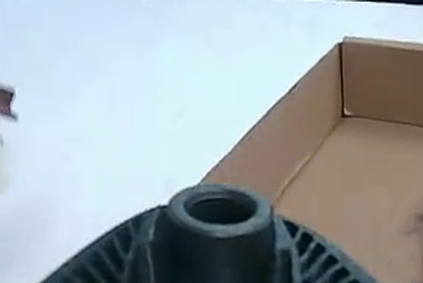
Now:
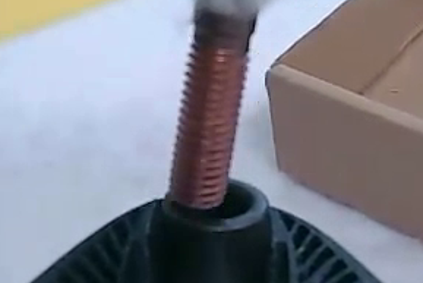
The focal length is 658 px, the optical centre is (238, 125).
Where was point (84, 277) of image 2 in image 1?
on the gripper
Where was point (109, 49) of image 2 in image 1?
[15, 219]
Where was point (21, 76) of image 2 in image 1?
out of view
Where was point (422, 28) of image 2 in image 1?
[299, 169]
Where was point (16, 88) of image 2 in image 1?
out of view
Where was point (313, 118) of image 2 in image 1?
out of view
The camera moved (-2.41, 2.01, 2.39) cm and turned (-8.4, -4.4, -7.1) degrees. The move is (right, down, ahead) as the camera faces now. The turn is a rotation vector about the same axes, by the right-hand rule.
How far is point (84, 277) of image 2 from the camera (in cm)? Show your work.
In image 1: it moves with the camera, so can't triangulate
Depth by eye ~ 10.4 cm
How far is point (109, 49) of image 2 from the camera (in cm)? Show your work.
In image 1: (15, 219)
Lens distortion: small
Without the rotation = (15, 219) rotated by (8.4, 4.4, 7.1) degrees = (68, 97)
Shift in y = 97 - 49 = 48 px
Pixels from centre = 97 - 125 = -28 px
Depth = (focal length * move down - pixels from centre * move ahead) / shift = (658 * 2.01 - (-28) * 2.39) / 48 = (1322.58 - (-66.92)) / 48 = 1389.5 / 48 = 28.9 cm
